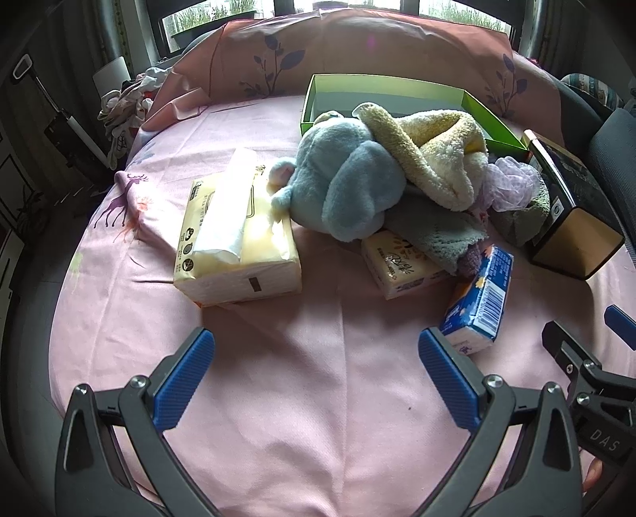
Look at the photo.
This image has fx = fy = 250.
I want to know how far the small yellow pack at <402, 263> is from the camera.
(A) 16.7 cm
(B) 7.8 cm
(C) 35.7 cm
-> A
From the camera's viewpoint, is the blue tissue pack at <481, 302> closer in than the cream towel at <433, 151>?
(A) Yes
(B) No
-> A
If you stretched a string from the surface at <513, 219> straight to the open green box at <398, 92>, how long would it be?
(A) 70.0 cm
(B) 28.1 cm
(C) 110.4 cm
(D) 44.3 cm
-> B
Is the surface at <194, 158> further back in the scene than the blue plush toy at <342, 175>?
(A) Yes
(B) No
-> A
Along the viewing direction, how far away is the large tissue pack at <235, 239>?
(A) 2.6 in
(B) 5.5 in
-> B
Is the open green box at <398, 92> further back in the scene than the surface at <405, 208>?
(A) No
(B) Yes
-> B
